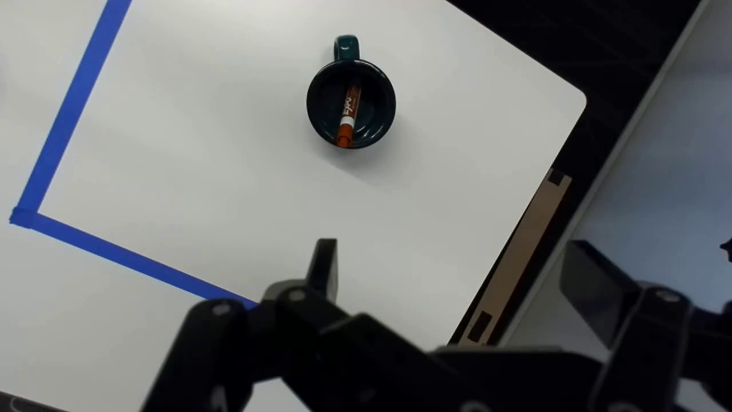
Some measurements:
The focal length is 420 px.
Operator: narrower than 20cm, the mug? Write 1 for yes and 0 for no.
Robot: 1
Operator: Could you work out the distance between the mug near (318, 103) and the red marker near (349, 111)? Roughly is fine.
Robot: about 4cm
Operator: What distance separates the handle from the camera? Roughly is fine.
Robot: about 49cm
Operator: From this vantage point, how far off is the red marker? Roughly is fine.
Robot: about 50cm
